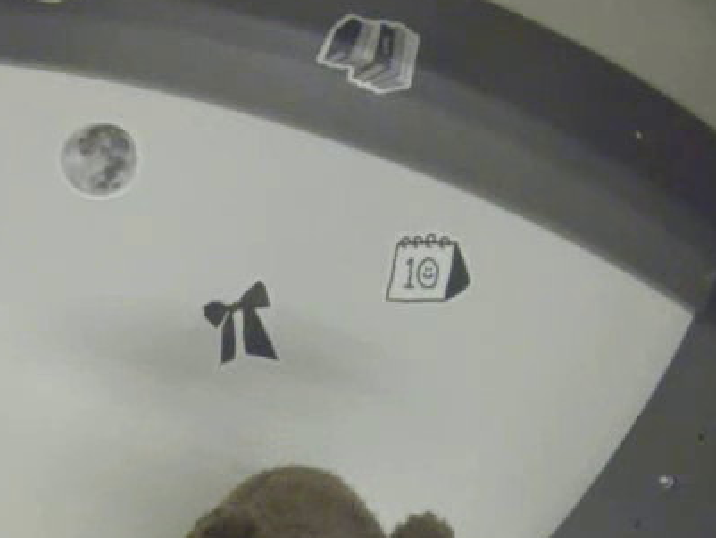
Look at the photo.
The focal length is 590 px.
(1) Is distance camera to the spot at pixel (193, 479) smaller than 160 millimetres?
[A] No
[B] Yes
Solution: A
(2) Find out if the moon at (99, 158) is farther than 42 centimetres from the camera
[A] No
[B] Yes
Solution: A
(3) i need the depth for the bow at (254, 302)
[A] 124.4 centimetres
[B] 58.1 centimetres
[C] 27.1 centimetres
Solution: C
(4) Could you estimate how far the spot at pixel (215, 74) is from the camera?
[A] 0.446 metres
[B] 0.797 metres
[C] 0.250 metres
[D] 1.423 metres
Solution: C
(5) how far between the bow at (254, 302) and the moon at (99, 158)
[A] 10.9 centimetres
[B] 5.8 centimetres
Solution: A
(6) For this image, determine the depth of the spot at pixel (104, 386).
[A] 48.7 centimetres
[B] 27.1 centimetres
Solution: B
